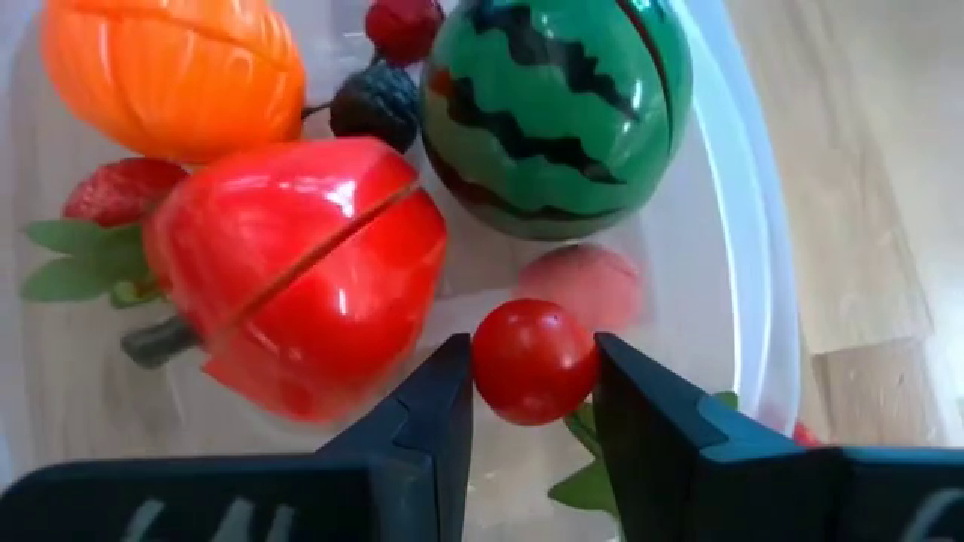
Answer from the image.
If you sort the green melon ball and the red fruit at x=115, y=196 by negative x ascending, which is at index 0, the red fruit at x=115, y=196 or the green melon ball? the green melon ball
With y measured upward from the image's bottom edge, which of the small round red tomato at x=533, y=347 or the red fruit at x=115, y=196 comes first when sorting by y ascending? the small round red tomato
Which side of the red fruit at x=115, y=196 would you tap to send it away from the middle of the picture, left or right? right
